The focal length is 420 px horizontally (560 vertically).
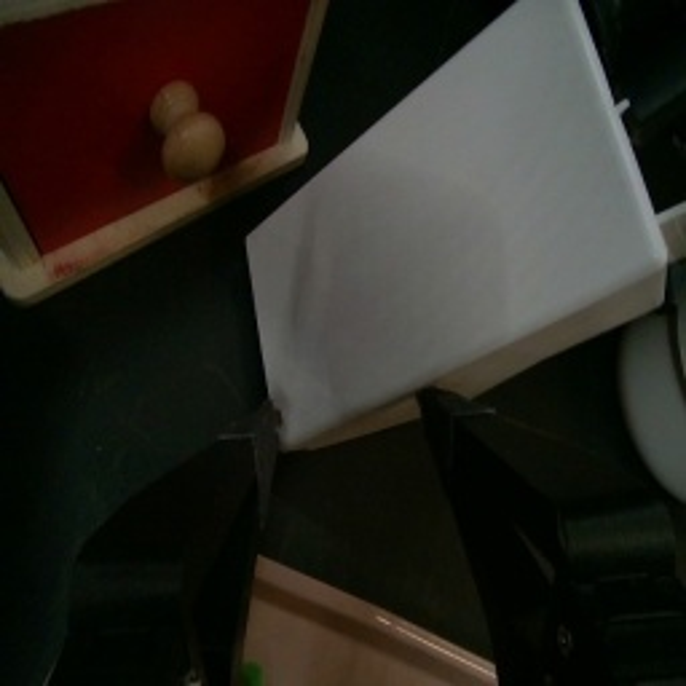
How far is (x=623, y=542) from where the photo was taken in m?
0.071

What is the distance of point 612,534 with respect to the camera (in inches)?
2.82

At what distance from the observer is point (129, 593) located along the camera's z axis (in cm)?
6.8

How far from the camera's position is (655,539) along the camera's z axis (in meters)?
0.072
